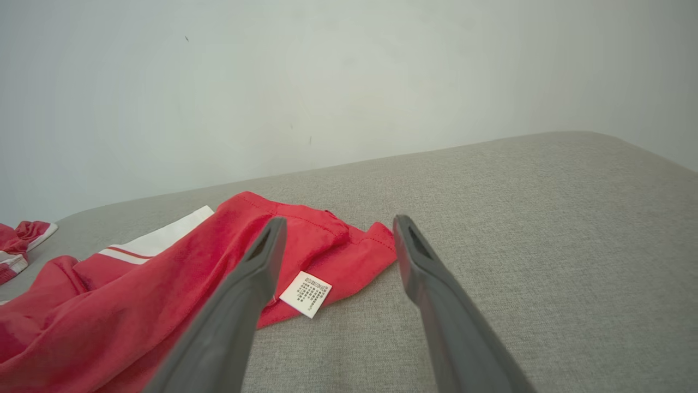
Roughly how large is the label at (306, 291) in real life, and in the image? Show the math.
True size ~ 2.7 cm
Edges: (295, 309), (316, 278)
Size in pixels = sqrt((316 - 295)**2 + (309 - 278)**2) = 37 px
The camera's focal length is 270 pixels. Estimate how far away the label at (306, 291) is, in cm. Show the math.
Distance from the camera = focal length * true size / size in pixels = 270 * 2.7 / 37 = 19.7 cm
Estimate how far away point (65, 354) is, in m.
0.16
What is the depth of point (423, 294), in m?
0.08
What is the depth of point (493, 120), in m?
0.56
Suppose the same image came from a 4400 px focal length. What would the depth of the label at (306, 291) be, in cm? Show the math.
Distance from the camera = focal length * true size / size in pixels = 4400 * 2.7 / 37 = 321.1 cm
